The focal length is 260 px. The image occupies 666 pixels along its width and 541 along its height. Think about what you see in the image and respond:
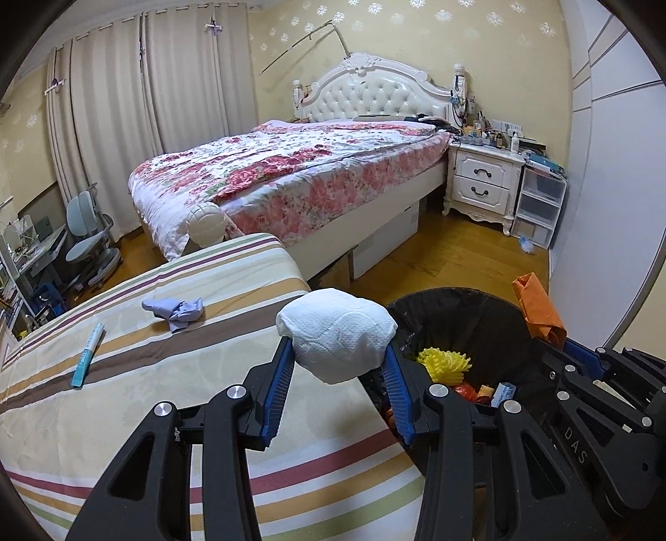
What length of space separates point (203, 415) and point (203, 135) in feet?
10.273

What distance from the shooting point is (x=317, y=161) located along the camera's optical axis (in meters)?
0.797

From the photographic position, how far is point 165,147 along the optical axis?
6.512 ft

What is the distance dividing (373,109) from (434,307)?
2254 millimetres

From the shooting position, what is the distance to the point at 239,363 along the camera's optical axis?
0.191 metres

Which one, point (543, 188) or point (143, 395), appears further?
point (543, 188)

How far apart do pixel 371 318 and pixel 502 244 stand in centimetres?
170.6

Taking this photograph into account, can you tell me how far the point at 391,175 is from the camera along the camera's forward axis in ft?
3.458

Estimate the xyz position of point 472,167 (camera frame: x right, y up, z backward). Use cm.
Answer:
(89.9, 74.7, -140.2)

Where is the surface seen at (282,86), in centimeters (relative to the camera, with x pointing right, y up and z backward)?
(-66.3, 238.6, -244.5)

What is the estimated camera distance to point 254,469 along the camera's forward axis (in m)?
0.123

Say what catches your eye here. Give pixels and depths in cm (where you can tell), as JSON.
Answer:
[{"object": "black-lined trash bin", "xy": [478, 300], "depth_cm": 32.8}, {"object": "striped bench", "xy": [124, 416]}, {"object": "white wardrobe wall", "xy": [603, 208]}, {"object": "crumpled white tissue", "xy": [336, 333], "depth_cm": 10.8}, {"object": "white nightstand", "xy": [483, 182], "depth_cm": 140.7}, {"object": "floral quilt", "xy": [291, 166], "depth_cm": 71.3}]

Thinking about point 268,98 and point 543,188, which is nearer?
point 543,188

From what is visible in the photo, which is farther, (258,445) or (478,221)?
(478,221)

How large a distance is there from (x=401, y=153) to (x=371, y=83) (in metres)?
1.392

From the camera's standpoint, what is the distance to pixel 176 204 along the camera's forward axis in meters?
0.579

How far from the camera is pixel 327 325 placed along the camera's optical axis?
11.0 cm

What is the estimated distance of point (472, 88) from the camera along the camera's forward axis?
4.479ft
